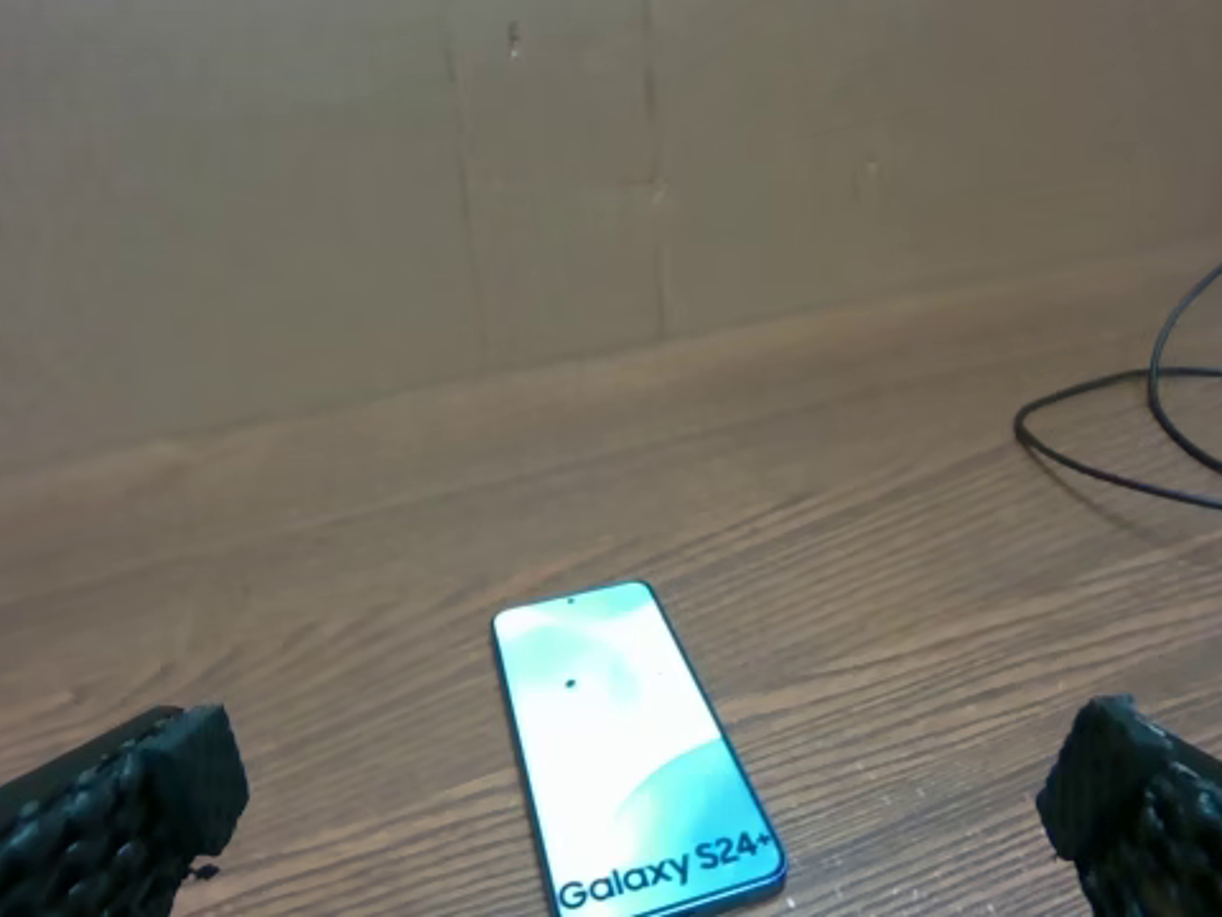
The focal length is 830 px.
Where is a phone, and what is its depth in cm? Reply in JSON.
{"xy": [655, 839], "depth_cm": 26.9}
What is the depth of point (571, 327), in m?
0.65
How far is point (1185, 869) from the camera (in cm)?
7.4
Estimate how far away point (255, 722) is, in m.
0.34
